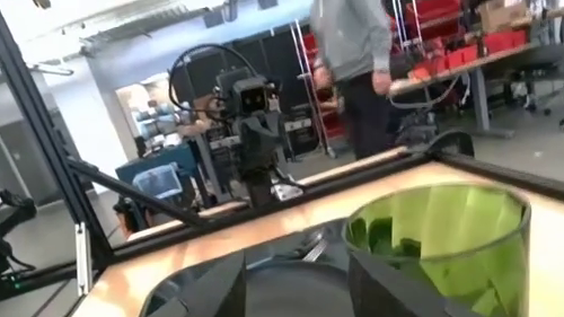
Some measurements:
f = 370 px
Left/right offset of the cup seen at (x=446, y=230) with respect to the end effector?
[A] left by 0.094 m [B] right by 0.094 m
Answer: [B] right by 0.094 m
Along the approach axis, how far is the cup seen at (x=446, y=230) ahead of the jaws?
[A] 0.091 m [B] 0.164 m
Answer: [A] 0.091 m
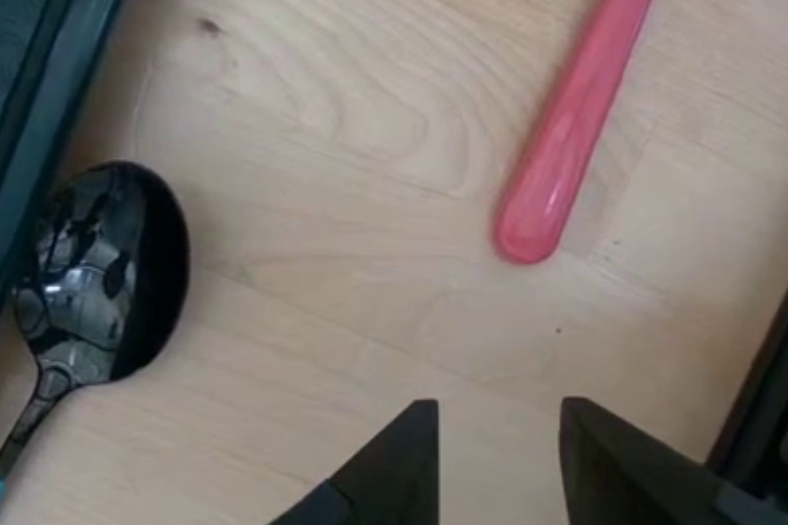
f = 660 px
Left/right offset of the spoon seen at (x=100, y=289) with respect to the end effector?
[A] right by 0.093 m [B] left by 0.093 m
Answer: [B] left by 0.093 m
Along the approach axis, how far is the spoon seen at (x=100, y=289) ahead of the jaws?
[A] 0.030 m [B] 0.056 m [C] 0.016 m
Answer: [B] 0.056 m
